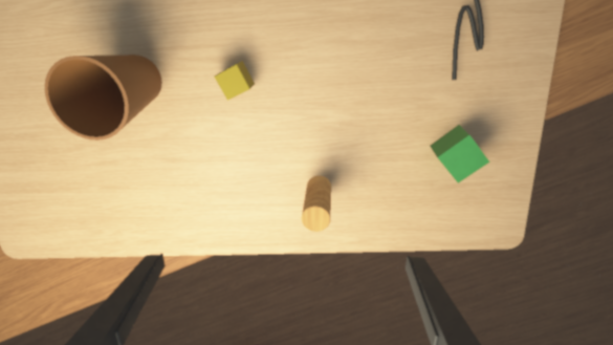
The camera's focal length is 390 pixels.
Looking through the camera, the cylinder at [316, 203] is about 15.7 inches away.
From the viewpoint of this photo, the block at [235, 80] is 15.8 inches away.
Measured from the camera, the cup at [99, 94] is 15.9 inches away.
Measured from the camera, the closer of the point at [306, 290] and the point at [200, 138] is the point at [200, 138].
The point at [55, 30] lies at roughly 16.6 inches from the camera.
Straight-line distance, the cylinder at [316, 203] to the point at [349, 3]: 7.9 inches.
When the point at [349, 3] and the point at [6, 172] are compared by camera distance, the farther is the point at [6, 172].
